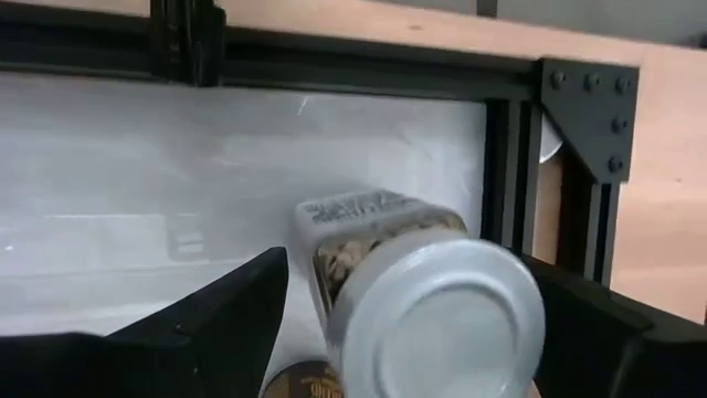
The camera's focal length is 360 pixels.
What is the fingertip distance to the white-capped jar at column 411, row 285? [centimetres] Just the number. 2.5
